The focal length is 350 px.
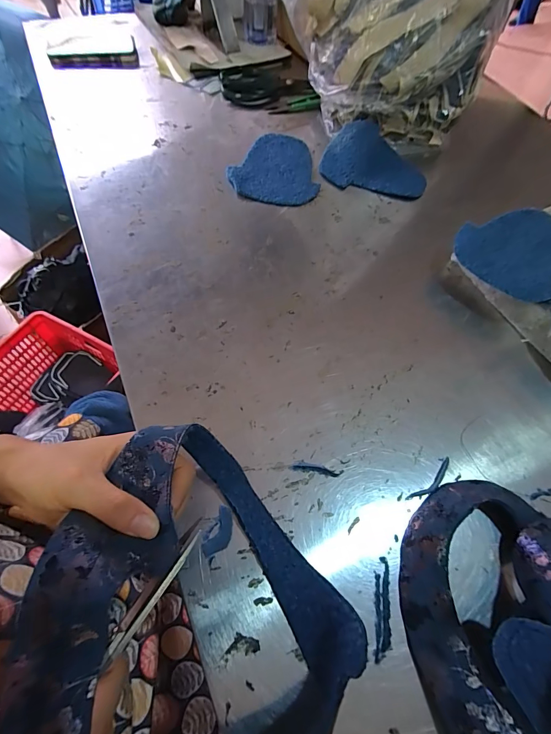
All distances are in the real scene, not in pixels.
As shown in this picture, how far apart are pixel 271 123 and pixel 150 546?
2.141 feet

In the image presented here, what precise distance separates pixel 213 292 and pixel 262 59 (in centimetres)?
58.3

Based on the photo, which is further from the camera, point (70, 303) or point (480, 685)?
point (70, 303)

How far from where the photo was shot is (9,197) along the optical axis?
1455mm

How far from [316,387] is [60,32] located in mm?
840

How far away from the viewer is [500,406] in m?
0.355

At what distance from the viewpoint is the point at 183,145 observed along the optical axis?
556 millimetres

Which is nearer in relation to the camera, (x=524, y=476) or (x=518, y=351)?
(x=524, y=476)

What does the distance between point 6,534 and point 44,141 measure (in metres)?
1.584

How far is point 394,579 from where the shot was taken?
0.263 m

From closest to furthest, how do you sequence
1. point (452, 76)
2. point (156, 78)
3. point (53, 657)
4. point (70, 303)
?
point (53, 657)
point (452, 76)
point (156, 78)
point (70, 303)

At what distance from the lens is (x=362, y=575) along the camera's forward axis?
264 millimetres

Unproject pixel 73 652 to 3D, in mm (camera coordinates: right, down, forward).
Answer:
(-101, 143, 163)

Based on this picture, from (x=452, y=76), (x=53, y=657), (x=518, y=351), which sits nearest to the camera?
(x=53, y=657)

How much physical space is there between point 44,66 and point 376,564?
0.933 m

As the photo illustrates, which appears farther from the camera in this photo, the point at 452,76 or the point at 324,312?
the point at 452,76

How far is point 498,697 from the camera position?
0.217 meters

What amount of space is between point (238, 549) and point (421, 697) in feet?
0.535

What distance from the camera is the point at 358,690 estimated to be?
0.756 feet

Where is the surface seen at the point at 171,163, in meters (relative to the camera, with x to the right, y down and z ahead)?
(-0.152, -0.293, 0.532)

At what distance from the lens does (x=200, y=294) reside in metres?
0.401

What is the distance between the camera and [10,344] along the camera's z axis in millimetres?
1000

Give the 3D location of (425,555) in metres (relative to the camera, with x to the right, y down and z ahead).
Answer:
(0.118, 0.150, 0.266)
